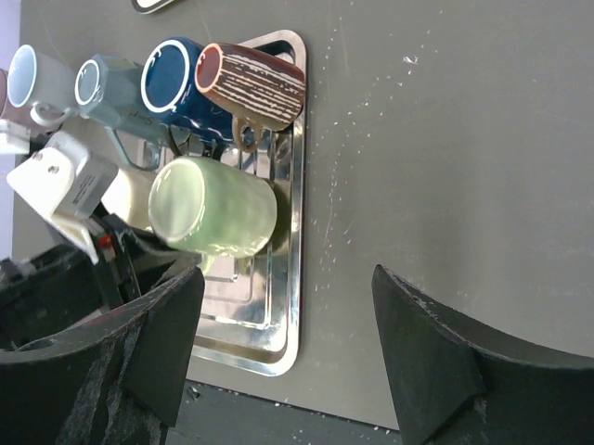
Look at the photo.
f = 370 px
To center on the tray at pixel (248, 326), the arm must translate left.
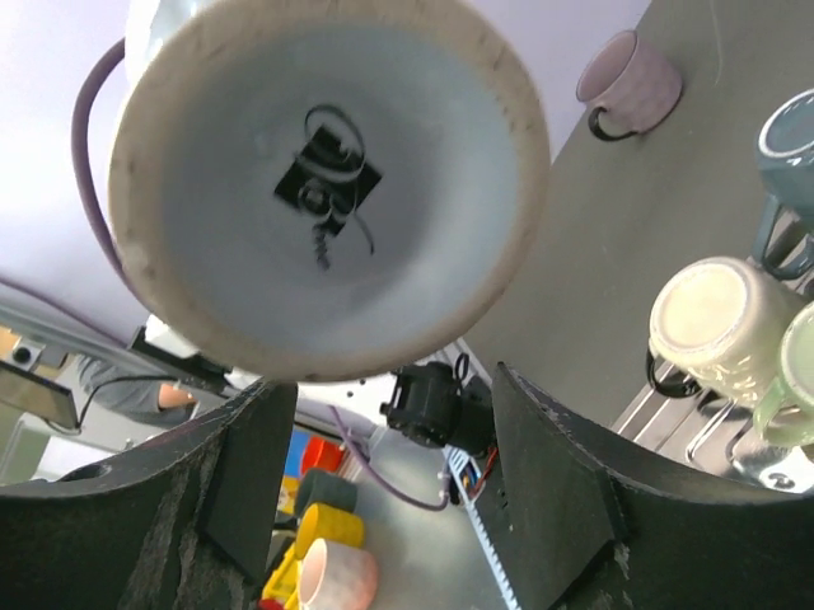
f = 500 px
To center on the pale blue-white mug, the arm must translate right.
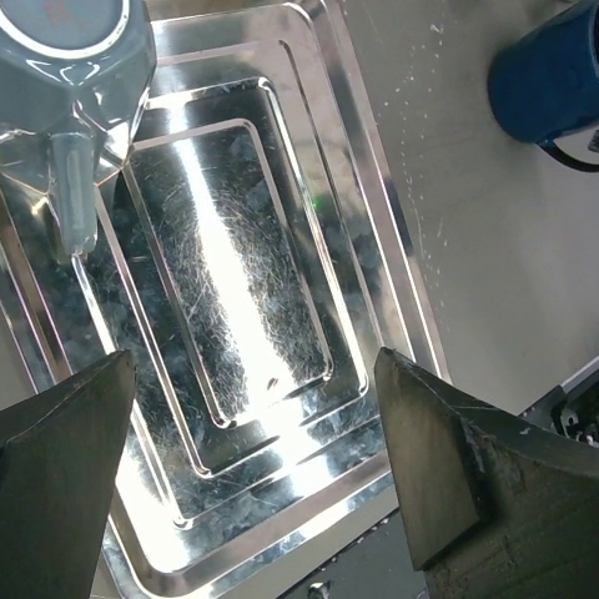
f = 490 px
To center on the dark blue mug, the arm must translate right.
